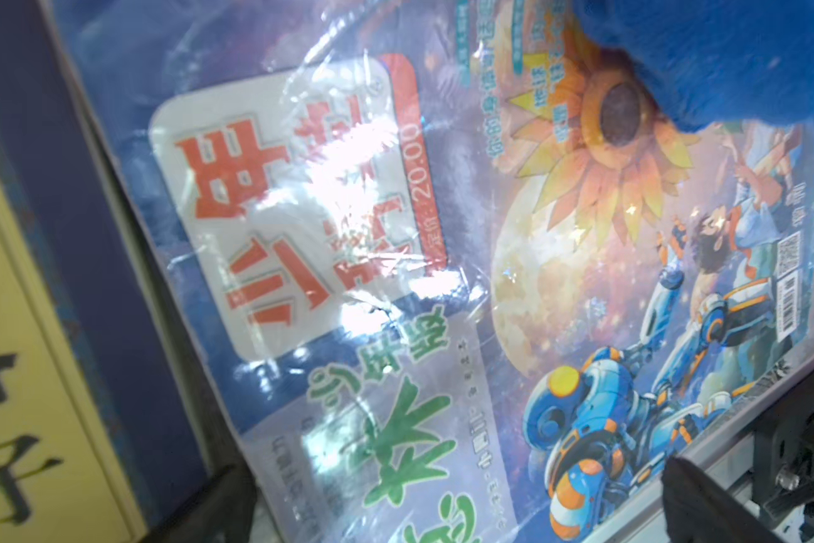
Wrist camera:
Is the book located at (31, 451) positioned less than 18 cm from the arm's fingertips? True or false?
true
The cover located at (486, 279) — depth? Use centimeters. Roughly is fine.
12
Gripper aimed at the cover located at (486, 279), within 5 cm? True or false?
true
